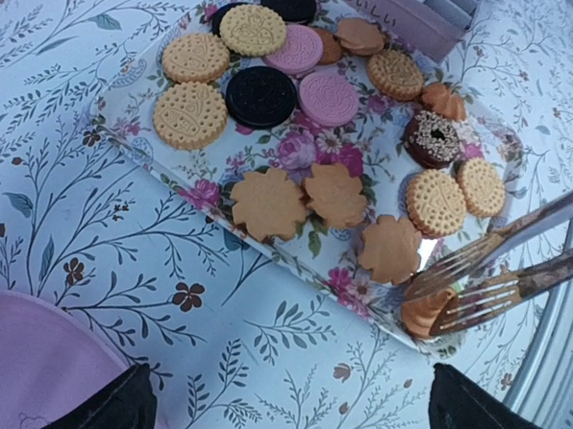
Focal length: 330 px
Which way, left or right in the image, would the swirl cookie at column 189, row 119 be shoved if the brown cookie at column 392, row 240 were pushed straight into it?

left

An instruction says 'move ___ from the swirl cookie at column 189, row 119 to reach the brown cookie at column 392, row 240' in the camera's view. Which word would make it wrong, right or left?

left

Were the photo printed and hung upside down on a wall, which of the swirl cookie at column 189, row 119 or the brown cookie at column 392, row 240 would be seen nearer the floor?

the swirl cookie

